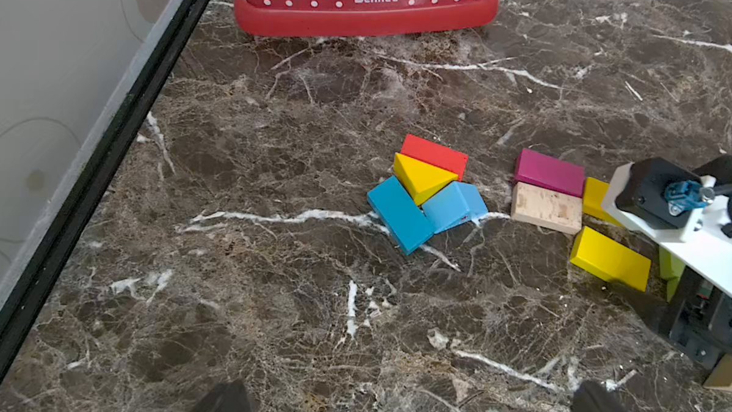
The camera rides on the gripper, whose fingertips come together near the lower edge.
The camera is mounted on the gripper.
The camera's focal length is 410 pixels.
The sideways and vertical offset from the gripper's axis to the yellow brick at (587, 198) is 6.5 inches right and 3.9 inches down.
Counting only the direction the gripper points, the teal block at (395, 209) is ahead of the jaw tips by 9.3 inches.
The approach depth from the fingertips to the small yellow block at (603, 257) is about 8.5 inches.
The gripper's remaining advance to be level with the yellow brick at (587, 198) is 10.2 inches.
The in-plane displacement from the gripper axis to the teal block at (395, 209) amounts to 0.3 inches left and 3.8 inches down.
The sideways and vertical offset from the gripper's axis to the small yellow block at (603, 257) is 6.6 inches right and 5.1 inches down.
